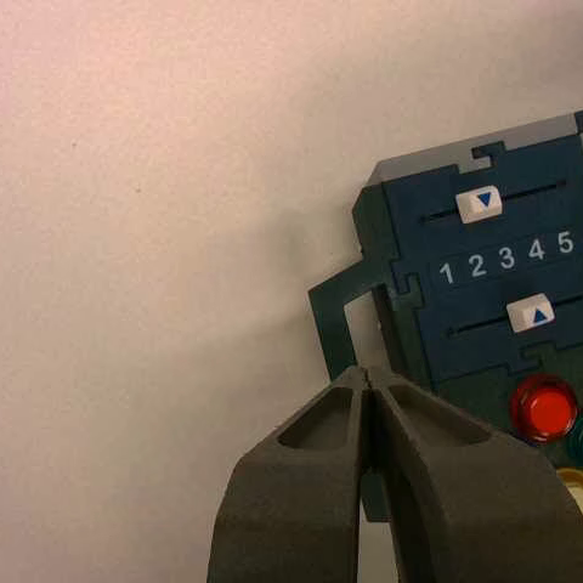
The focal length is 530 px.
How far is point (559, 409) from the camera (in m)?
0.247
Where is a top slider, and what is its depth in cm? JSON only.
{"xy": [480, 202], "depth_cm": 24.2}
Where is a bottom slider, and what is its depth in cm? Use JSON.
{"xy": [531, 313], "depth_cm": 23.9}
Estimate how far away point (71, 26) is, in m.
0.330
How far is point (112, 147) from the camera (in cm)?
33.2
